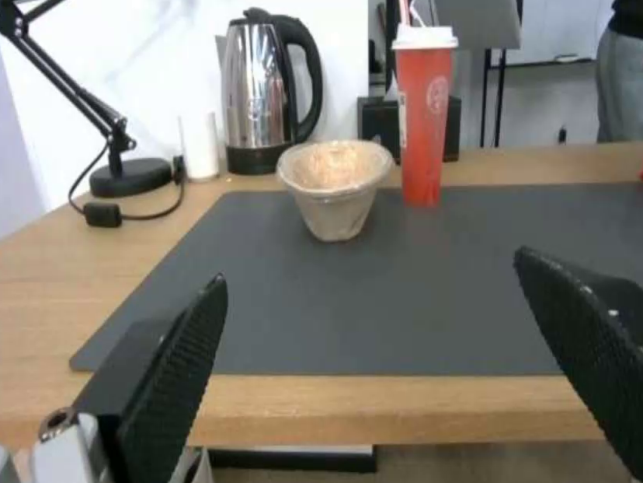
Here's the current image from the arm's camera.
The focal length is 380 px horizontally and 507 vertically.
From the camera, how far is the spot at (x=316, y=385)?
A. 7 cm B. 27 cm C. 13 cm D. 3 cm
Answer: B
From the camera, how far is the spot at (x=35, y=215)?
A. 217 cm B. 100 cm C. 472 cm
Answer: B
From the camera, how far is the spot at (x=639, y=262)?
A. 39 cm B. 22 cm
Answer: A
